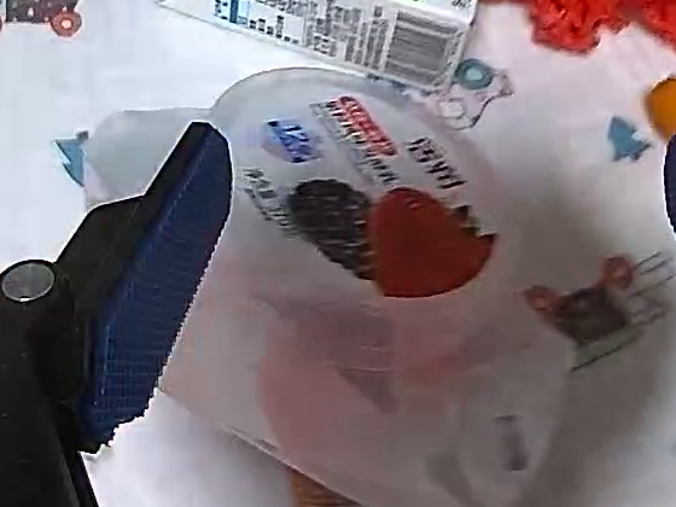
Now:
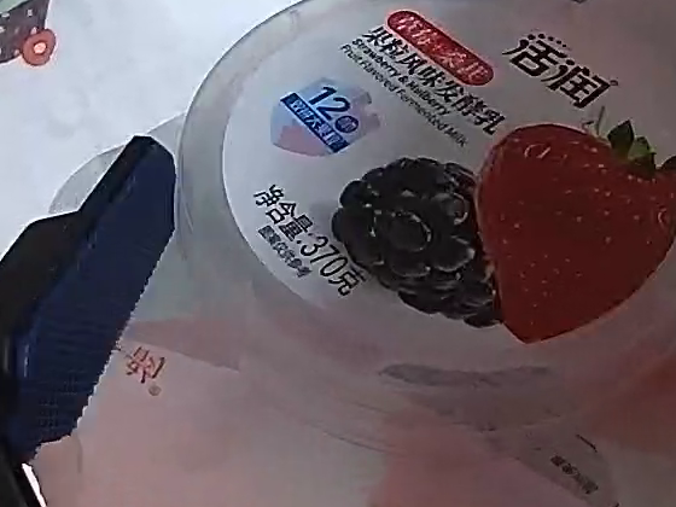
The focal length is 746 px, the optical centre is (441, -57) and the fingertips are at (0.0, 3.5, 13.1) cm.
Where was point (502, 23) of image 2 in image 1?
[407, 125]
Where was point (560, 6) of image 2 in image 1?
[444, 127]
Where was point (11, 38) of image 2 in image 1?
[44, 7]
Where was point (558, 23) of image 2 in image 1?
[441, 136]
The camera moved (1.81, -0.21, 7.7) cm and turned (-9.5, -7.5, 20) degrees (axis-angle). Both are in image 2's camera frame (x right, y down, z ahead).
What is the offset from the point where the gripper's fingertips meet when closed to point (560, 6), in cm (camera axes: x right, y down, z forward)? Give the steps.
Same point in image 1: (444, 127)
Lens distortion: too large to triangulate
Depth by eye ≈ 14.3 cm
Right of the camera = (x - centre x) * depth / focal length = (560 - 441) * 14.3 / 746 = 2.3 cm
Down from the camera = (y - centre y) * depth / focal length = (6 - (-57)) * 14.3 / 746 = 1.2 cm
Offset = (right, down, depth) - fingertips = (2.3, 1.2, 14.3) - (0.0, 3.5, 13.1) = (2.3, -2.3, 1.2) cm
Would closing now pinch that exact spot? no
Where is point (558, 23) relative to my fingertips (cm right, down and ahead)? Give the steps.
Same point in image 1: (441, 136)
Lens distortion: too large to triangulate
Depth by eye ≈ 13.9 cm
Right of the camera = (x - centre x) * depth / focal length = (558 - 441) * 13.9 / 746 = 2.2 cm
Down from the camera = (y - centre y) * depth / focal length = (23 - (-57)) * 13.9 / 746 = 1.5 cm
Offset = (right, down, depth) - fingertips = (2.2, 1.5, 13.9) - (0.0, 3.5, 13.1) = (2.2, -2.0, 0.8) cm
Would closing now pinch that exact spot? maybe
